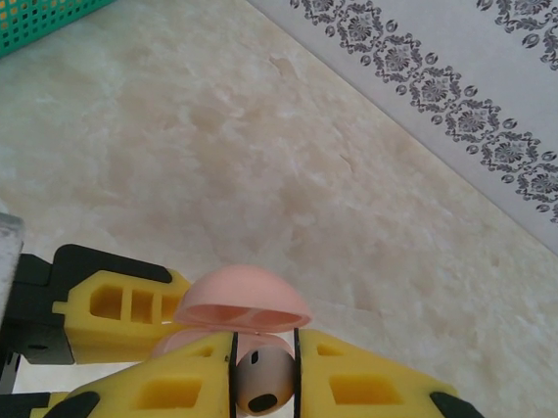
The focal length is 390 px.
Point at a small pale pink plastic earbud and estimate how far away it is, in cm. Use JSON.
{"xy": [264, 373], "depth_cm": 8.1}
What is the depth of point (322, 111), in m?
0.49
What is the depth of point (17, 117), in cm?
35.9
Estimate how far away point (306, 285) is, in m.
0.39
